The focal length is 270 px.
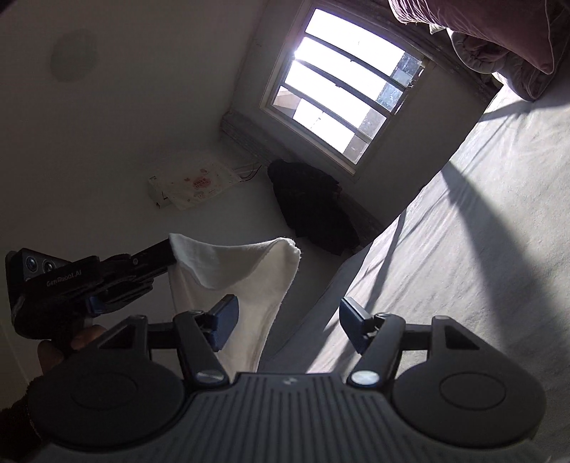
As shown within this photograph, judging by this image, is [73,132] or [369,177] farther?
[369,177]

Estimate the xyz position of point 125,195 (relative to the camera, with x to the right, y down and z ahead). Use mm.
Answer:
(-1575, -403, 2208)

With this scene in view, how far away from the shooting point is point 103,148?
6.191 feet

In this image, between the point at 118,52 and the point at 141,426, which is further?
the point at 118,52

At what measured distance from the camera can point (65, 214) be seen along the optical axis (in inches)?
71.55

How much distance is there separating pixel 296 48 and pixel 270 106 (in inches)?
30.31

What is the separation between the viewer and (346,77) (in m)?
2.214

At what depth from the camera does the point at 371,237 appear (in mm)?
2522

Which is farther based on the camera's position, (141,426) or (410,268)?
(410,268)

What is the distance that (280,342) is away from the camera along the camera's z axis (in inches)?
75.79

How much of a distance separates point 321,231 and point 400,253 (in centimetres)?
175.8

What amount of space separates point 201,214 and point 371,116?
1.874 metres

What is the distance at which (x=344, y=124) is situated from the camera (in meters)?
2.487

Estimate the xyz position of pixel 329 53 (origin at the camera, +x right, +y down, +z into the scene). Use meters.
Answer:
(0.413, -1.827, 2.164)

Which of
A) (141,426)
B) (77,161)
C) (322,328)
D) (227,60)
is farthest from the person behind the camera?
(227,60)

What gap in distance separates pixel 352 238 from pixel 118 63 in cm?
258.6

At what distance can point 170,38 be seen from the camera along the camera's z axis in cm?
161.2

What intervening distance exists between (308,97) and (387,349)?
292.2 centimetres

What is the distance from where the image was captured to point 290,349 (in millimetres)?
1093

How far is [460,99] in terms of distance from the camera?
5.209ft

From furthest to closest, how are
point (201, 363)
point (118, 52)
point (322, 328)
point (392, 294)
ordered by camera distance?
1. point (118, 52)
2. point (322, 328)
3. point (392, 294)
4. point (201, 363)

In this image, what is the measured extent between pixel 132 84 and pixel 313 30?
181.9cm

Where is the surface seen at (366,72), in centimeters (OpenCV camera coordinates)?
(74.3, -155.3, 208.6)
